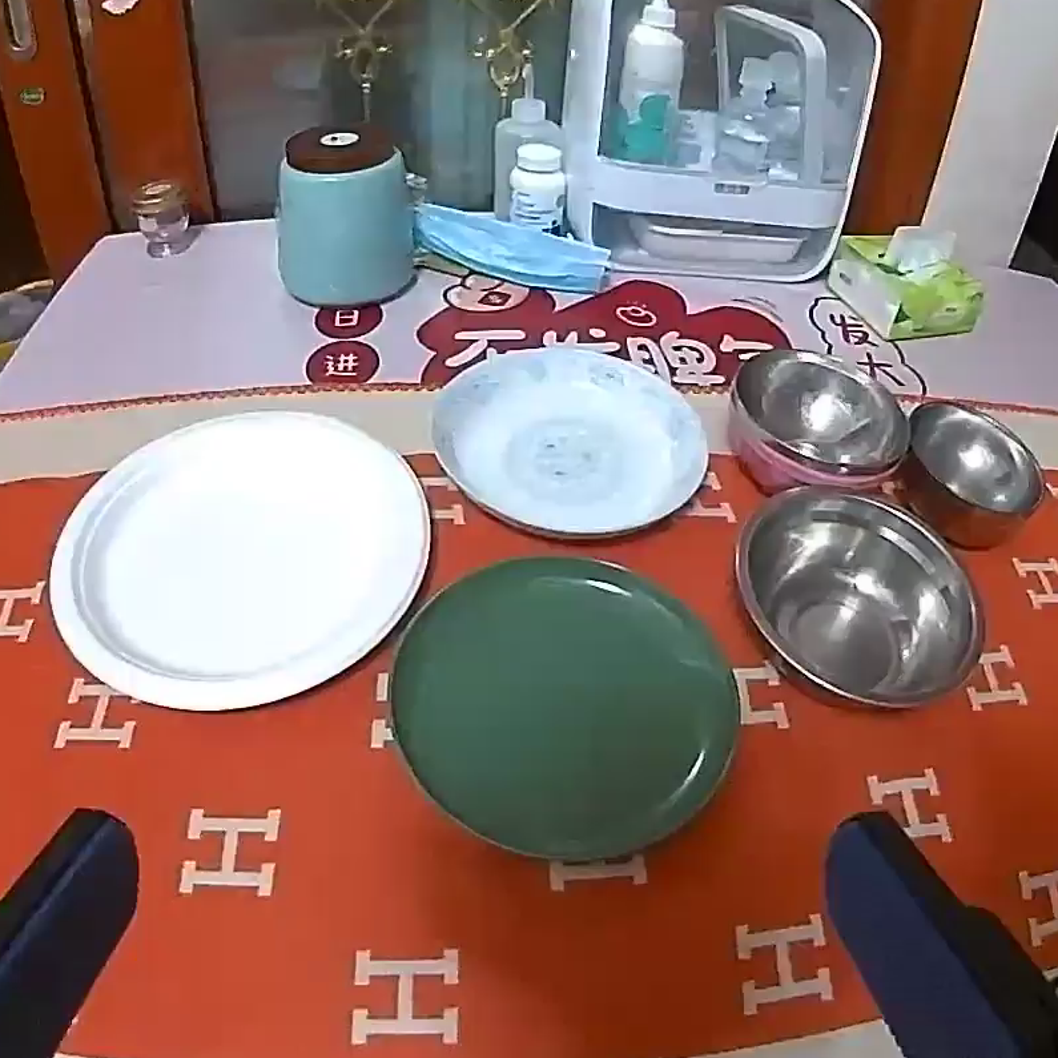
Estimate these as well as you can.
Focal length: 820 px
By true physical size, the smaller of the large steel bowl at (x=807, y=418) and the green plate at (x=562, y=707) is the large steel bowl.
Carrying the large steel bowl at (x=807, y=418) to the green plate at (x=562, y=707) means a horizontal move to the left in the frame.
With the large steel bowl at (x=807, y=418) as the reference, the teal canister lies to the left in the picture.
